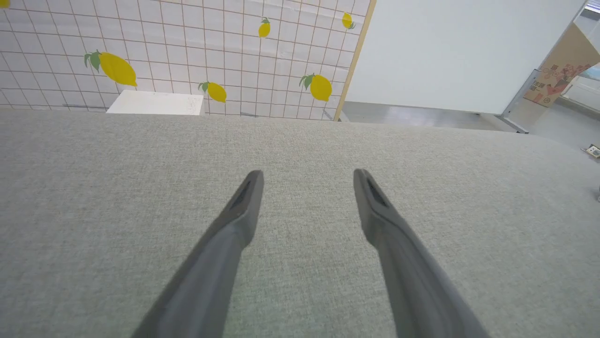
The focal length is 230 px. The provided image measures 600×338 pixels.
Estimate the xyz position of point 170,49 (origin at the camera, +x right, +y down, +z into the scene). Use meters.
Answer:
(-0.350, -0.305, 0.614)

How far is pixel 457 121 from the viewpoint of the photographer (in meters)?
1.334

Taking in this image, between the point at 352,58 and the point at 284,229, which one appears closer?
the point at 284,229

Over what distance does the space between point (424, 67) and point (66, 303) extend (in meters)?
1.255

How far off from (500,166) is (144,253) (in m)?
0.361

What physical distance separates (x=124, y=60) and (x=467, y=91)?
149.0cm

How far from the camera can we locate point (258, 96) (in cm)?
76.0

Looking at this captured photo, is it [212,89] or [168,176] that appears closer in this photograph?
[168,176]

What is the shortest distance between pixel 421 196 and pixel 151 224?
0.202 meters

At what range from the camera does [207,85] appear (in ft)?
2.301

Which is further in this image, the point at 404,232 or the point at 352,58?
the point at 352,58

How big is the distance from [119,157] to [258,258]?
0.134 meters

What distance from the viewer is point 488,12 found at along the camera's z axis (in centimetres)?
91.6

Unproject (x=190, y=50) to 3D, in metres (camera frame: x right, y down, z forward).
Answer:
(-0.303, -0.305, 0.627)

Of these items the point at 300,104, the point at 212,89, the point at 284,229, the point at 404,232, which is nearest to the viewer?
the point at 404,232

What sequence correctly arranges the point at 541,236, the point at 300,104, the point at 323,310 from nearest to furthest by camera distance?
the point at 323,310 → the point at 541,236 → the point at 300,104

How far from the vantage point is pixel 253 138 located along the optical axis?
8.82 inches

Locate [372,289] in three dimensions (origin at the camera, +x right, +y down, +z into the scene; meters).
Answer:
(0.040, 0.071, 0.123)

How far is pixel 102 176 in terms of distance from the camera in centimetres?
15.2

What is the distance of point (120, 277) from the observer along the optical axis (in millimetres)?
106

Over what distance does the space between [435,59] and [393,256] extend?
1215 millimetres

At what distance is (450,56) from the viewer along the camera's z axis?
3.344ft

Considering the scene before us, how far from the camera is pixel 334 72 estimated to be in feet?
2.507
